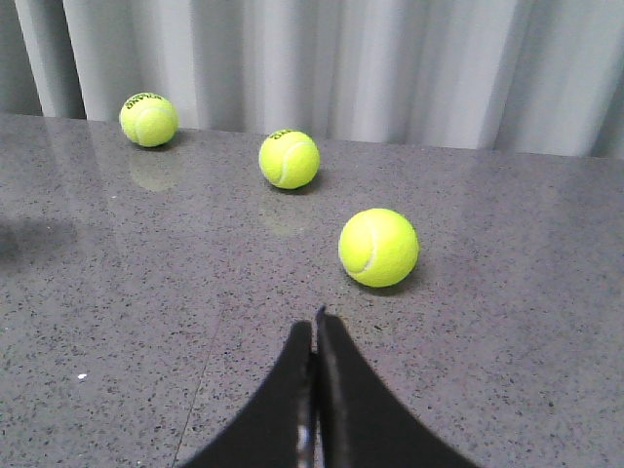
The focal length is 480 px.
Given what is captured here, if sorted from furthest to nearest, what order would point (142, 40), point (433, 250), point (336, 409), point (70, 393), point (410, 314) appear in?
point (142, 40) > point (433, 250) > point (410, 314) > point (70, 393) > point (336, 409)

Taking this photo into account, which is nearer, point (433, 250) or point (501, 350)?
point (501, 350)

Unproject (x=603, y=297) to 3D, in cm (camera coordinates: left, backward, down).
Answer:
(-25.3, -41.7, 6.5)

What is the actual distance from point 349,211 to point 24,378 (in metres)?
0.325

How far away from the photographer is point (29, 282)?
0.399 metres

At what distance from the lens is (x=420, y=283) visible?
42.0cm

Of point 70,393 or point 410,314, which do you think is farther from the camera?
point 410,314

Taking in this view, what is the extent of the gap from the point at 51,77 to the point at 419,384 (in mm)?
627

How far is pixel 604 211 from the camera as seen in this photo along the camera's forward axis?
21.42 inches

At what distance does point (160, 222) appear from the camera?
479mm

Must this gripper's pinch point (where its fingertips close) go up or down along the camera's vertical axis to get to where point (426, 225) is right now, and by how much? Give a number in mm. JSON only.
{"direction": "up", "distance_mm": 29}

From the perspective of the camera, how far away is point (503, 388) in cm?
33.2

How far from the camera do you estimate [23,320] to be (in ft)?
1.191

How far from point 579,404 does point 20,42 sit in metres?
0.769

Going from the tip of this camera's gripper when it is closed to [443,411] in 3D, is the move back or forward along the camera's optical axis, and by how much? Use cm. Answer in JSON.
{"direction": "forward", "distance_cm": 19.7}

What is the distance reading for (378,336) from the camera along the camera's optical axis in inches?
14.37

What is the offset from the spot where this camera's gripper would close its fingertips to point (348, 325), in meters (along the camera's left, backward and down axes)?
(-0.028, -0.258, 0.048)

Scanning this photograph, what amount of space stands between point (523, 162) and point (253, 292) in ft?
1.428

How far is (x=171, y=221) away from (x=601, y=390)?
1.273 ft

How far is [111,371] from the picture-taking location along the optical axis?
0.328 meters

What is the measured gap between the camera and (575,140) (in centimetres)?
66.5

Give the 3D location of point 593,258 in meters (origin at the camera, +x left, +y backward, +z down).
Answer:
(-0.272, -0.464, 0.035)

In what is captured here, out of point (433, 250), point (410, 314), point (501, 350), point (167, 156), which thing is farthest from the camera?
point (167, 156)

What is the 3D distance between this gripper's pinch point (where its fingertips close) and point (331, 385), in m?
0.032

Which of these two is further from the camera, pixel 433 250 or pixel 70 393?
pixel 433 250

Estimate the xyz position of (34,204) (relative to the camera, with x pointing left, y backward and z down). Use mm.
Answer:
(282, -497, -19)

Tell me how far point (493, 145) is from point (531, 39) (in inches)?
5.72
